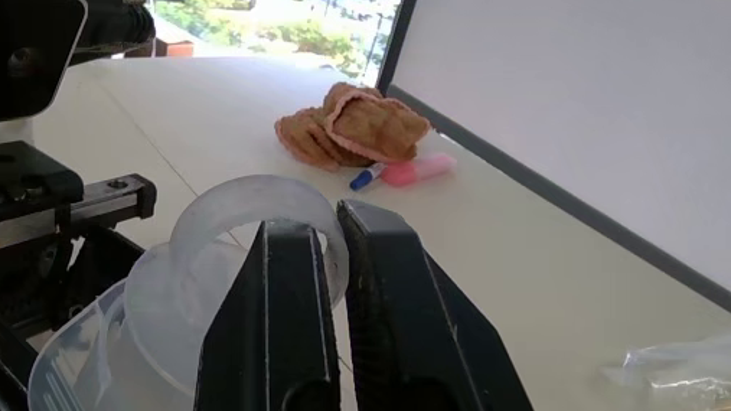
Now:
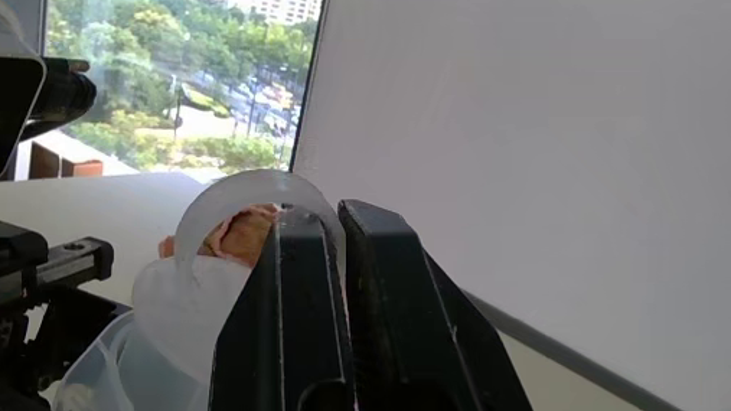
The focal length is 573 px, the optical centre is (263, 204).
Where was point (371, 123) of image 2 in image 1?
[468, 13]
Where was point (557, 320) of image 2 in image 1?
[636, 217]
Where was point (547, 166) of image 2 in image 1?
[651, 65]
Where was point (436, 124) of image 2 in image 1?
[538, 17]
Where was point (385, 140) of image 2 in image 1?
[482, 31]
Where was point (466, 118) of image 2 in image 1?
[571, 12]
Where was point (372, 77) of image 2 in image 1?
out of view
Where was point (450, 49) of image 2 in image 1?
out of view
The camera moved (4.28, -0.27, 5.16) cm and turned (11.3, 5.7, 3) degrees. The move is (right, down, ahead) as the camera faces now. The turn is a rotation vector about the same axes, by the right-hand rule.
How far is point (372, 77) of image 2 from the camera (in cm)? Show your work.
Match in image 1: out of view, so can't triangulate
Estimated depth ≈ 79.0 cm
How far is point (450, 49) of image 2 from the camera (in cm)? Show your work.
Match in image 1: out of view, so can't triangulate
Estimated depth ≈ 70.4 cm
